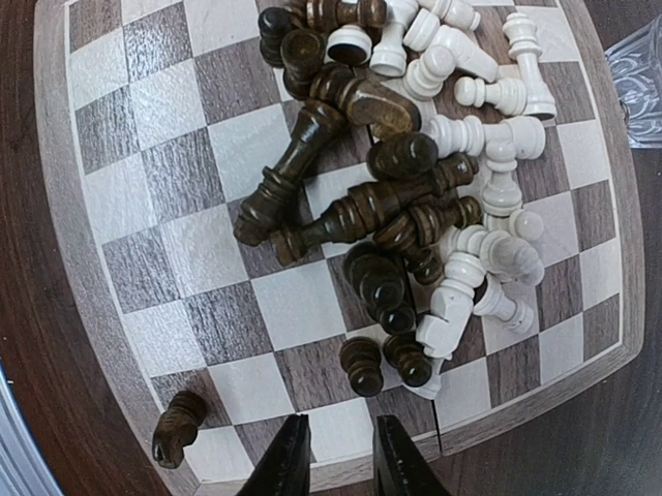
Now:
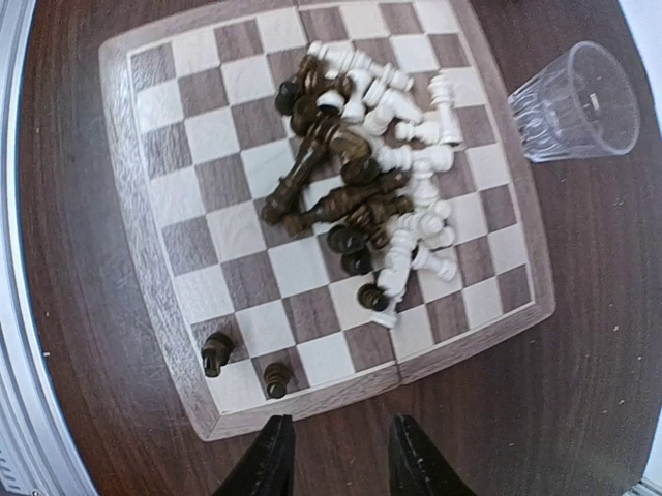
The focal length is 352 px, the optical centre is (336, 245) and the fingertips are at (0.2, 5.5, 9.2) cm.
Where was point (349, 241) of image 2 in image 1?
[378, 292]
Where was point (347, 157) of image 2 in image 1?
[377, 133]
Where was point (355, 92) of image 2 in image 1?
[390, 26]
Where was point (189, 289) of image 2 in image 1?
[145, 333]
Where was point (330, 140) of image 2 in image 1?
[348, 103]
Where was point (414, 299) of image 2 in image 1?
[471, 351]
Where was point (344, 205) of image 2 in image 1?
[373, 214]
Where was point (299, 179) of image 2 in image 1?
[297, 170]
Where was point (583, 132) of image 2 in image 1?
out of view
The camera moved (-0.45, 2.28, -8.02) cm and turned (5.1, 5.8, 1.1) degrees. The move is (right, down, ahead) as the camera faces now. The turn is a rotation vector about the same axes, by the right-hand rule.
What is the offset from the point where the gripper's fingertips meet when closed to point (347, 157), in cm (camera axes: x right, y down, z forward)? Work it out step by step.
In image 1: (377, 133)
Lens distortion: too large to triangulate
Depth by eye ≈ 19.3 cm
Right of the camera = (x - centre x) * depth / focal length = (347 - 336) * 19.3 / 352 = 0.6 cm
Down from the camera = (y - centre y) * depth / focal length = (157 - 245) * 19.3 / 352 = -4.8 cm
From the fingertips = (right, down, depth) - fingertips = (0.6, -4.8, 19.3) - (0.2, 5.5, 9.2) = (0.4, -10.3, 10.1) cm
Between the fingers? no
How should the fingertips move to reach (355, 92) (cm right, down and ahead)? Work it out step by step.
In image 1: (390, 26)
Lens distortion: too large to triangulate
Depth by eye ≈ 20.0 cm
Right of the camera ≈ 1.2 cm
Down from the camera ≈ -9.3 cm
From the fingertips = (right, down, depth) - fingertips = (1.2, -9.3, 20.0) - (0.2, 5.5, 9.2) = (1.0, -14.8, 10.8) cm
Between the fingers? no
